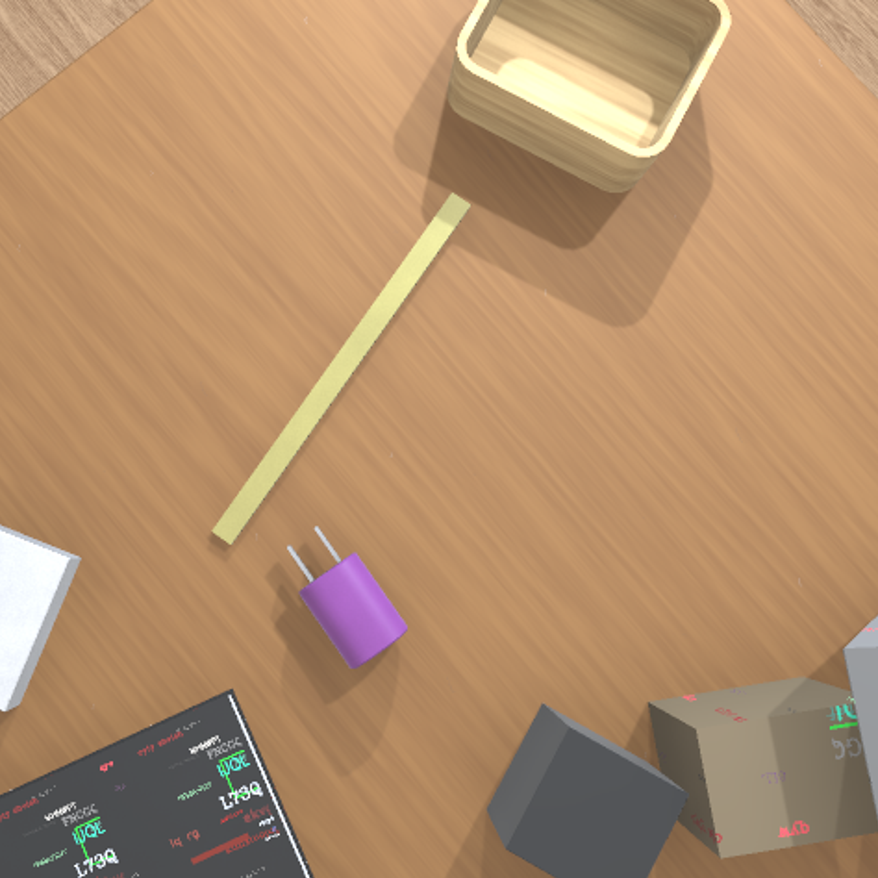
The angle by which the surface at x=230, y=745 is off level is 0°.
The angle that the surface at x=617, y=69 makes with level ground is 0°.
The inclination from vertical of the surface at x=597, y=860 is 90°.
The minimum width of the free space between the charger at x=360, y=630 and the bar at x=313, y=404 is 2.0cm.
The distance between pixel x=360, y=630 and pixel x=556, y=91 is 23.2cm.
